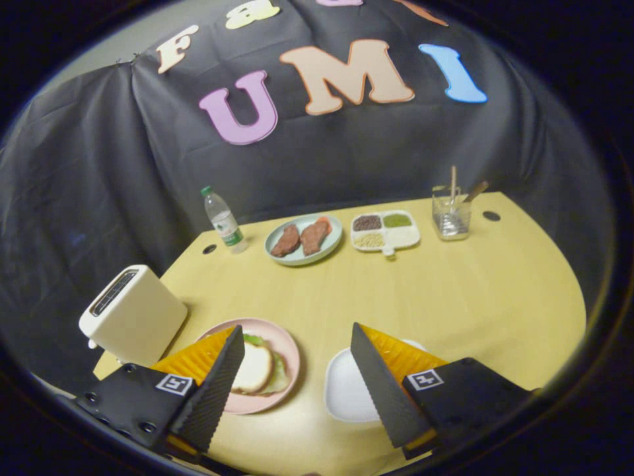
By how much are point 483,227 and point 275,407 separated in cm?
59.0

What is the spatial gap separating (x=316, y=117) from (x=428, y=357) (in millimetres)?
673

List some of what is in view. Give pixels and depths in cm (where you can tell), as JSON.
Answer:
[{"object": "water bottle", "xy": [224, 223]}, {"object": "clear glass", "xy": [452, 214]}, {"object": "pale green plate", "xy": [334, 235]}, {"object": "cream toaster", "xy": [133, 316], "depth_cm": 26.5}, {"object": "white tray", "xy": [346, 390], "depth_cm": 21.7}, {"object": "pink plate", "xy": [288, 350], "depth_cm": 28.1}]

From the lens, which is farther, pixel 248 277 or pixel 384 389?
pixel 248 277

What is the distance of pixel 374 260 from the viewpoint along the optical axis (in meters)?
0.444

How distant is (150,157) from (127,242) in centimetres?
44.4

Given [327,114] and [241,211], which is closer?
[327,114]

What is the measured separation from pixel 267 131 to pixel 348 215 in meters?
0.406

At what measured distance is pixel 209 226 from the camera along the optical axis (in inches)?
35.59

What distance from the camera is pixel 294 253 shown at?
0.536 m

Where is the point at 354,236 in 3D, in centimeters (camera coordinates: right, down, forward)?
(9.0, -0.5, 50.7)

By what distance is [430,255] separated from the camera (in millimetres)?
410

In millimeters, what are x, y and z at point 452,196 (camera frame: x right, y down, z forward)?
(295, -106, 396)

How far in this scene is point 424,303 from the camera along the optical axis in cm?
32.2

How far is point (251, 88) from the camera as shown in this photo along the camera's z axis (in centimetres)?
50.3

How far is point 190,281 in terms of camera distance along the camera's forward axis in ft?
1.714

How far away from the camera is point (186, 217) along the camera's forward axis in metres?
0.873

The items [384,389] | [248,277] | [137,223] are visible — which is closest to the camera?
[384,389]
